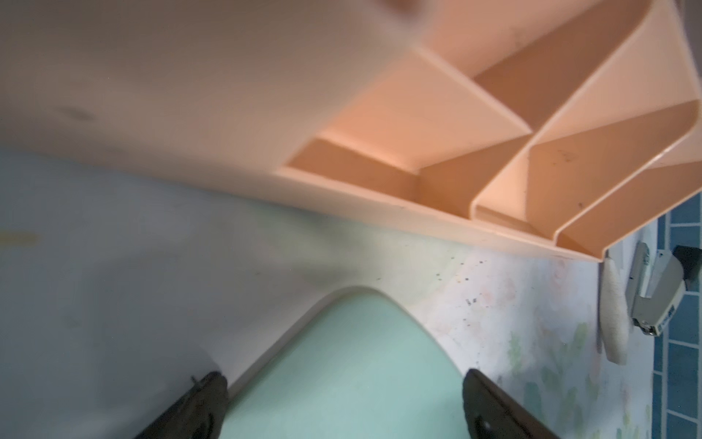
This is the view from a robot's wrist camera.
Input: What translation, sideways and vertical only, points the jaws at the green board at (x=364, y=377)? In centimetres, please. Reply in plain English.
Output: That's 0.9 centimetres to the right and 3.1 centimetres down.
Input: How far ahead, along the approach direction, is the green board at (x=364, y=377) from the gripper fingers? In centimetres, please. Reply in plain English.
Output: That'd be 1.5 centimetres.
